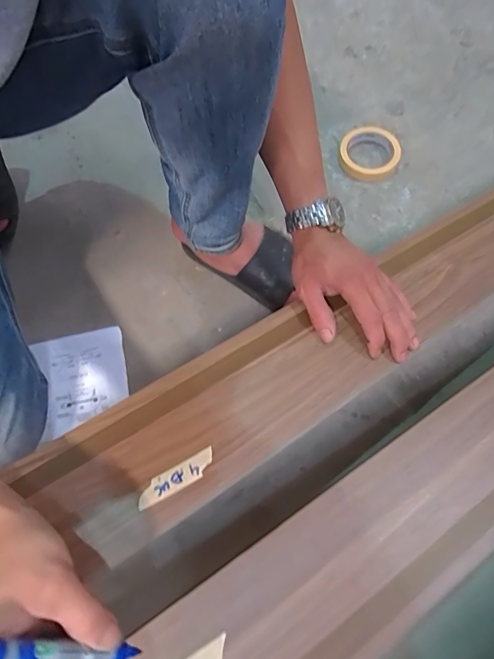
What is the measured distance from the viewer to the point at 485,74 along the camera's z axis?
0.825 m

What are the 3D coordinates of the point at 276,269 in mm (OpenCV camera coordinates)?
(44, -88, 583)

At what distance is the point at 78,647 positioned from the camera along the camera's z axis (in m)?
0.261

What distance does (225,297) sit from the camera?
632 mm

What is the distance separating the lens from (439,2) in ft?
2.915

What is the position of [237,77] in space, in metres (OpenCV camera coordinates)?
(-0.007, -0.173, 0.275)

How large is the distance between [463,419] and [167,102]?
1.309 ft

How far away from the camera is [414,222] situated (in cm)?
67.4

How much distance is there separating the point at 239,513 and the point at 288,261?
0.355 metres

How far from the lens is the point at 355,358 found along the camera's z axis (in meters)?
0.437

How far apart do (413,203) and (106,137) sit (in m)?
0.567

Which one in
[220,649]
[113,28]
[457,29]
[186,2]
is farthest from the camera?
[457,29]

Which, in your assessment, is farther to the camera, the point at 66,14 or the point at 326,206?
the point at 326,206

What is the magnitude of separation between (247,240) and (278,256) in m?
0.053

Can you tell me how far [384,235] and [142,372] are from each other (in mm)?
448

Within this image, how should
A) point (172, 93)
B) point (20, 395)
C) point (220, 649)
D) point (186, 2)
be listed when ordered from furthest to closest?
point (20, 395), point (220, 649), point (172, 93), point (186, 2)

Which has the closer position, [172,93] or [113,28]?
[113,28]

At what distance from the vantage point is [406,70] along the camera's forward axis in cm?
82.1

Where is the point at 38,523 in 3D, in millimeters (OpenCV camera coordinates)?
(-151, 141, 290)

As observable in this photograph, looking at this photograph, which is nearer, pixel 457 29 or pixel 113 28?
pixel 113 28

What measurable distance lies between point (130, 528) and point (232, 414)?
136 mm

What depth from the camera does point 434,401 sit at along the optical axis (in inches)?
21.40

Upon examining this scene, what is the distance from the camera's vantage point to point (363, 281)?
1.384 ft
